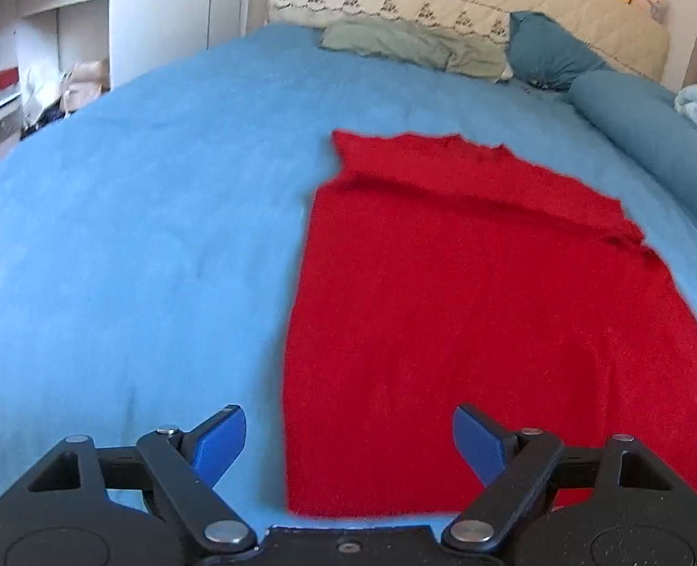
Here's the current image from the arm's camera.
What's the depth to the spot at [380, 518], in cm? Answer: Approximately 18.1 centimeters
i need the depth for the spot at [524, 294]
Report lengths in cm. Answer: Approximately 32.5 centimeters
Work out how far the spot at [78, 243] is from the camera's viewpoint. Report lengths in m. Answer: Approximately 0.308 meters
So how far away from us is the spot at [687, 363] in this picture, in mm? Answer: Approximately 296 millimeters
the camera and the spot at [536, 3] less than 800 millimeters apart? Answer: No
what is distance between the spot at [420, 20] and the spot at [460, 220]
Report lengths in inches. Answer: Approximately 57.7 inches
